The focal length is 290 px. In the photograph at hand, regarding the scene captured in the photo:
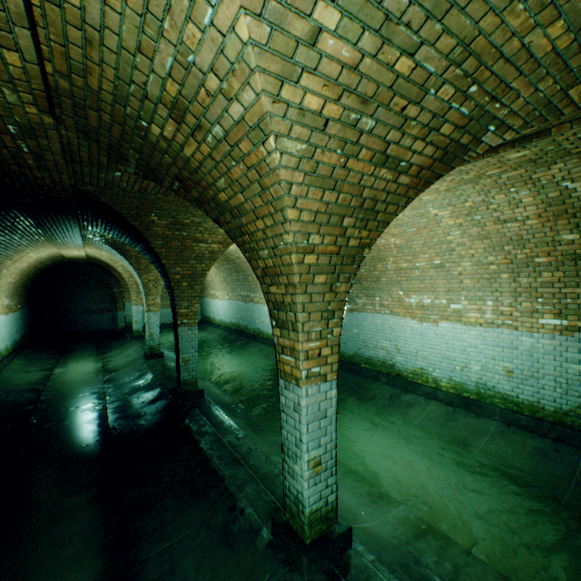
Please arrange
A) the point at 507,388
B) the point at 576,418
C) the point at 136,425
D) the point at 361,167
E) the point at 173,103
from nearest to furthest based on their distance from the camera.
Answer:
the point at 173,103, the point at 361,167, the point at 576,418, the point at 507,388, the point at 136,425

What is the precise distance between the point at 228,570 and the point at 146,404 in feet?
17.6

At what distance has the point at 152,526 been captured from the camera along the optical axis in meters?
3.81

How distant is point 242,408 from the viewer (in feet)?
23.8

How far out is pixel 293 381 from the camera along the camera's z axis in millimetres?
2924

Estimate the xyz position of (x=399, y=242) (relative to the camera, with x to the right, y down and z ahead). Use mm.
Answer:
(2579, -1123, 6848)

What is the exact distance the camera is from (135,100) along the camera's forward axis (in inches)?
84.9

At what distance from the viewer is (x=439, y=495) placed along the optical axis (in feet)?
14.6

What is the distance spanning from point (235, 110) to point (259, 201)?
720mm

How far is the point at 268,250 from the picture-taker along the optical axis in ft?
9.05

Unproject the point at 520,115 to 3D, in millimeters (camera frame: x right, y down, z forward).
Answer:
(1945, -1477, 2455)

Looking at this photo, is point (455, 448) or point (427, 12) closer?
point (427, 12)

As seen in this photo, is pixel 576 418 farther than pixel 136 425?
No

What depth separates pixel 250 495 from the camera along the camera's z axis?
3883 millimetres

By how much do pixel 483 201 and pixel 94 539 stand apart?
299 inches

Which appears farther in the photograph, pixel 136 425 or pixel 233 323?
pixel 233 323

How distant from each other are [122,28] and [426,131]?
2112 millimetres

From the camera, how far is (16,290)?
41.4 ft

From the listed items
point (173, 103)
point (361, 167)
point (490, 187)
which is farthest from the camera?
point (490, 187)

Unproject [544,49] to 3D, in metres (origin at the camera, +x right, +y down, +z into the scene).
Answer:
(1.66, -1.58, 1.90)

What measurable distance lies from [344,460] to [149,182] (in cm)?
577

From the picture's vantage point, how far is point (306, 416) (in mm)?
2838

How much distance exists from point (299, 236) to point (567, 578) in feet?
15.5
